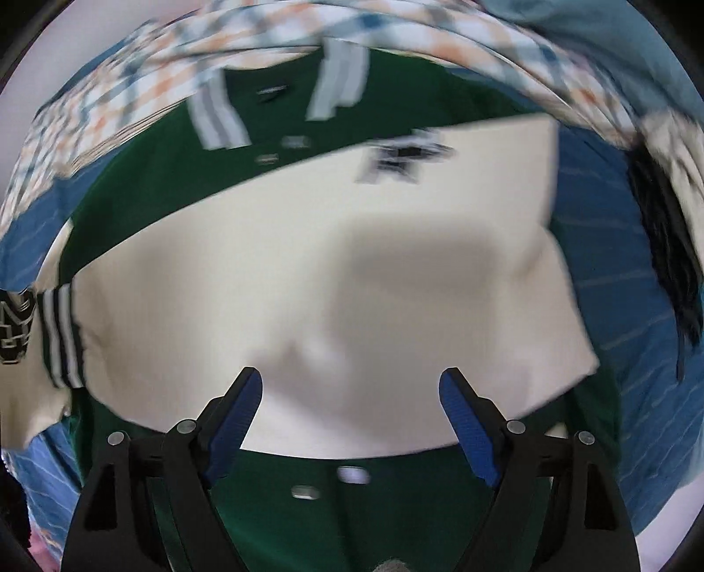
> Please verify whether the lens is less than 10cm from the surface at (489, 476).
Yes.
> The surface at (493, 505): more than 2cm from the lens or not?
Yes.
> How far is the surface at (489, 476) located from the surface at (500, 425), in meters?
0.017m.
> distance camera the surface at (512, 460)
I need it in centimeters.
5.2cm.
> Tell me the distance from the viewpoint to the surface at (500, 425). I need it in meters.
0.067m.
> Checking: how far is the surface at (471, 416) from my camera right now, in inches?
3.0in.
